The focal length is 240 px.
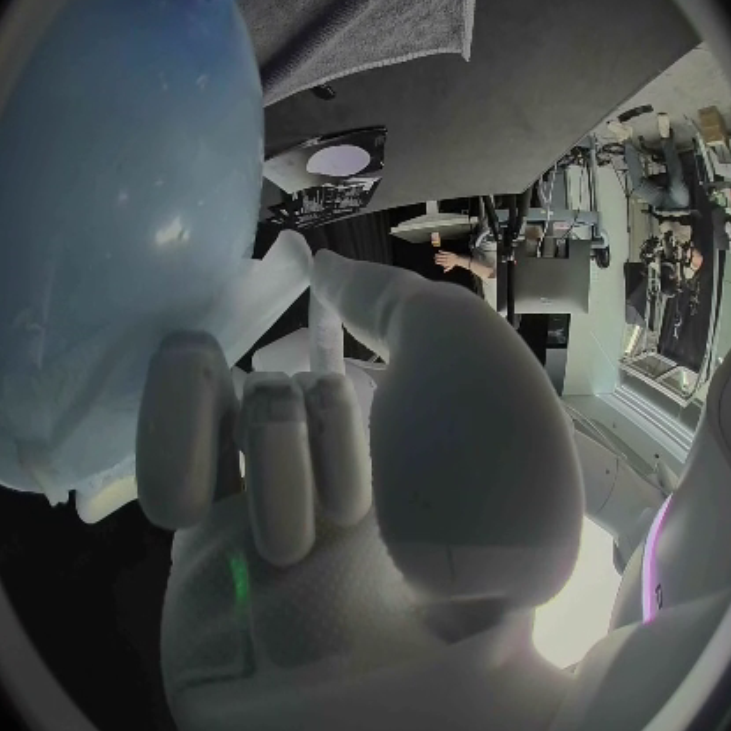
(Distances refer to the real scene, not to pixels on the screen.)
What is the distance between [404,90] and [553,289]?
1299 mm

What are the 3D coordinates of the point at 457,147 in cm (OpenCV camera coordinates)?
(12.1, -22.9, 24.6)

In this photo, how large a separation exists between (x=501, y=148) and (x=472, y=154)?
4.1 centimetres

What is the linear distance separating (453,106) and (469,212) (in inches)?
52.94

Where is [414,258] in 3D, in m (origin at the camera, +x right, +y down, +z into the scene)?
(0.539, -0.934, 2.437)

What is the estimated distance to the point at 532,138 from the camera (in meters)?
0.194

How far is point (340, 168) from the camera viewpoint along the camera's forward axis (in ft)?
0.904

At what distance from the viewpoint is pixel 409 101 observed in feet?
0.522

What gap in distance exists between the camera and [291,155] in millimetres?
218

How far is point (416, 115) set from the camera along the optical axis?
0.181 metres

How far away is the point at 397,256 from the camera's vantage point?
253.0 centimetres

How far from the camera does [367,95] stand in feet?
0.489

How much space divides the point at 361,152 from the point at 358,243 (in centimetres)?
165.5

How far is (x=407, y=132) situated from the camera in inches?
8.38

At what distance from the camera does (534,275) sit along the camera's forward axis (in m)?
1.038

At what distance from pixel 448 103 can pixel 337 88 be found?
0.344ft

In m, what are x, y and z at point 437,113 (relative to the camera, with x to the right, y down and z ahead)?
(0.072, -0.199, 0.176)

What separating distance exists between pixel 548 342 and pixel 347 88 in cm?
309.8
